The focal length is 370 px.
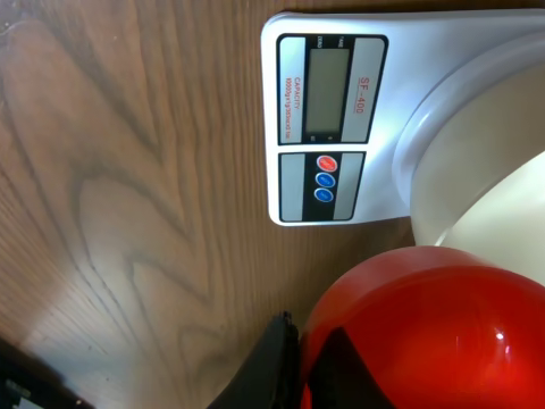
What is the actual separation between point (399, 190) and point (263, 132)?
0.10 meters

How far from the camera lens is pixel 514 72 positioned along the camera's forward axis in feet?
0.58

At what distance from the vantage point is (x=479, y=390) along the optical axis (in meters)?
0.10

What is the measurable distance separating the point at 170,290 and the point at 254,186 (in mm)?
150

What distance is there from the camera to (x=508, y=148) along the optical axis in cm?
14.5

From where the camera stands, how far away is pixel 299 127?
21.4 cm

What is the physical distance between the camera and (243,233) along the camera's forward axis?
30.6cm

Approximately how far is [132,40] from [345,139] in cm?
12.4

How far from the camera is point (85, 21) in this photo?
0.573ft

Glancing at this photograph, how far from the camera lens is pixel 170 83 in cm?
20.1

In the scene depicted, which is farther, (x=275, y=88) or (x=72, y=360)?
(x=72, y=360)

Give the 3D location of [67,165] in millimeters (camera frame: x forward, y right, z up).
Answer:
(233, -122, 24)

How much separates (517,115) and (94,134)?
0.22m

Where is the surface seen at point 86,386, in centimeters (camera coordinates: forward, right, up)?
(49.2, -23.6, -23.3)

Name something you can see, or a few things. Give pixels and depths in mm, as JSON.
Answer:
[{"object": "scale", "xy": [326, 114], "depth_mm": 208}]

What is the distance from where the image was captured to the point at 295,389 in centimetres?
7.4

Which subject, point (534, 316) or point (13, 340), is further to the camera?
point (13, 340)

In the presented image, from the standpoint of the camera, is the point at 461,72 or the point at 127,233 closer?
the point at 461,72
